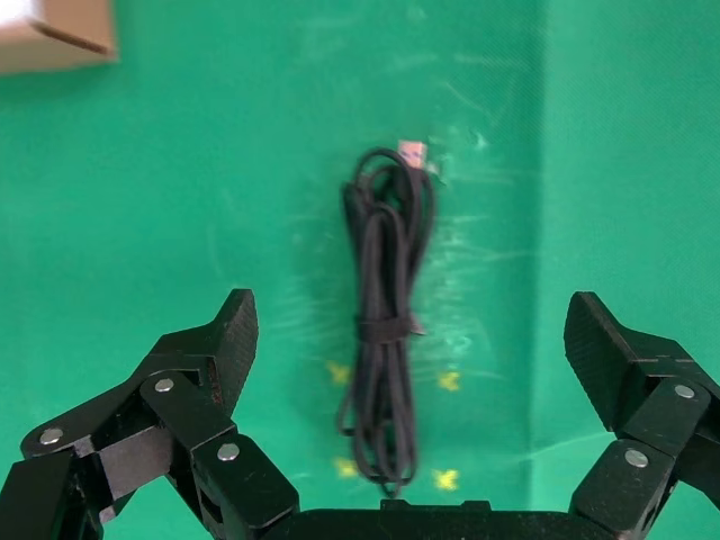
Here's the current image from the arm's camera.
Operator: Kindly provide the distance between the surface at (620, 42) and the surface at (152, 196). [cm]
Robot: ~26.2 cm
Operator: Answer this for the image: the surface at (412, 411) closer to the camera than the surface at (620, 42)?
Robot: no
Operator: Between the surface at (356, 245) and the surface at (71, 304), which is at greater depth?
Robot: the surface at (71, 304)
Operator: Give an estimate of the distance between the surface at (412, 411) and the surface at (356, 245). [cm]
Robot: ~10.0 cm
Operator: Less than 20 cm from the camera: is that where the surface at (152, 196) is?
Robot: no
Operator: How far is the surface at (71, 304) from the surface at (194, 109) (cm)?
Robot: ~15.3 cm
